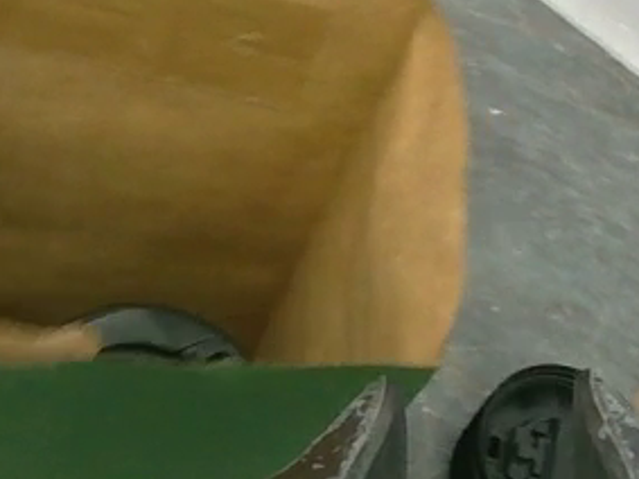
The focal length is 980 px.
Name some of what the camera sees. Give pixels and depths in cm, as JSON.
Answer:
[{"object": "flat round black lid", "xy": [518, 471], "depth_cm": 44.2}]

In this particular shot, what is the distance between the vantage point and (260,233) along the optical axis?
34.5 centimetres

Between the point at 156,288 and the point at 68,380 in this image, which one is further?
the point at 156,288

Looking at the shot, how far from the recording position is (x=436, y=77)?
0.254 meters

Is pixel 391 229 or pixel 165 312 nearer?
pixel 391 229

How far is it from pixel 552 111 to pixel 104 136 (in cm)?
40.9

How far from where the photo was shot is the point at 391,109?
26.9 cm

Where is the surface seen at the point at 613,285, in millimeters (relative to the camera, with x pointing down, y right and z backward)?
(28, 180, -579)

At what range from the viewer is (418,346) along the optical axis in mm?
216

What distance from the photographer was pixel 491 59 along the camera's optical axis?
2.159 feet

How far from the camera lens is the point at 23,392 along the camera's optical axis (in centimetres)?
19.8

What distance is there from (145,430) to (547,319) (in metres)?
0.380

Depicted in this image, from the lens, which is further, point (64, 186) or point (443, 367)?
point (443, 367)

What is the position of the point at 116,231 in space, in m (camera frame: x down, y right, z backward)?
(-0.002, -0.066, -0.346)

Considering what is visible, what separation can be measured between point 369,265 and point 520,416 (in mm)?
226

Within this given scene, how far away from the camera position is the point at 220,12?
26.8 cm

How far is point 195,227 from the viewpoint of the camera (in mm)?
343

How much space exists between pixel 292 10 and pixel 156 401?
116 mm
